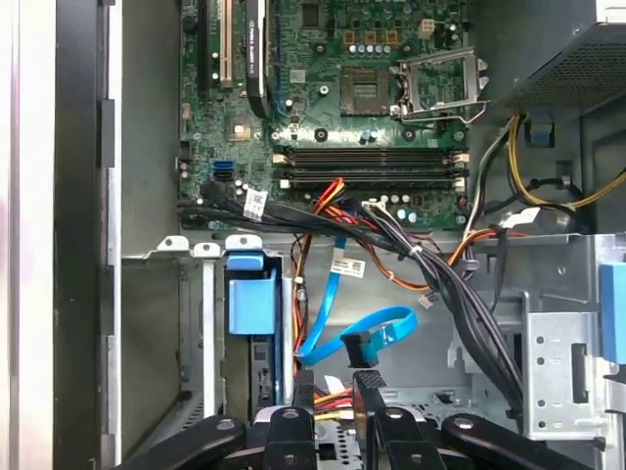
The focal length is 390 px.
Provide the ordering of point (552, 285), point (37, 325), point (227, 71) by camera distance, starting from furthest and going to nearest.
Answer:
point (227, 71) → point (552, 285) → point (37, 325)

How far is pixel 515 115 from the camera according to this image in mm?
318

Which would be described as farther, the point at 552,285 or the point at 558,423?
the point at 552,285

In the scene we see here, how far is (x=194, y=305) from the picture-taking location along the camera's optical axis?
1.110ft

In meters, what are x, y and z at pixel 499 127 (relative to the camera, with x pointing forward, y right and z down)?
(0.339, 0.166, -0.098)

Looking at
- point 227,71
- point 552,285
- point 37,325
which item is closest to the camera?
point 37,325

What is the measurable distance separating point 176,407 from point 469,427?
0.856 ft

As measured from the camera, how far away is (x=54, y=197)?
16.9 centimetres

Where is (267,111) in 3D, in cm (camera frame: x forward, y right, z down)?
(29.9, -3.3, -9.9)

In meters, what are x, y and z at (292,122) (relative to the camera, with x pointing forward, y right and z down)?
(0.329, -0.015, -0.098)

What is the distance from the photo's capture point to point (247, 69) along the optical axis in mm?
262

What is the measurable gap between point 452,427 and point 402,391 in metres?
0.25

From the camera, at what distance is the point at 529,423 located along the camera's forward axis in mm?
183

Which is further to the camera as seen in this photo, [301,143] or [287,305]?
[301,143]

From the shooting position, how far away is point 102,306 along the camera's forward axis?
0.17m

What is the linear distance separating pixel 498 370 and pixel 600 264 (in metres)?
0.08

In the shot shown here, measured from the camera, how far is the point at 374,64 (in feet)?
1.09

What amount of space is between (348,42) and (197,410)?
31.3 cm

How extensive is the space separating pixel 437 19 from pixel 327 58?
0.10 m

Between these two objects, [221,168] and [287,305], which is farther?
[221,168]

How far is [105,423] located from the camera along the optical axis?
0.567 ft

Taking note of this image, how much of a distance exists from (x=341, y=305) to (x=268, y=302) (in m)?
0.17

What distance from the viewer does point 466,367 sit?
0.931ft
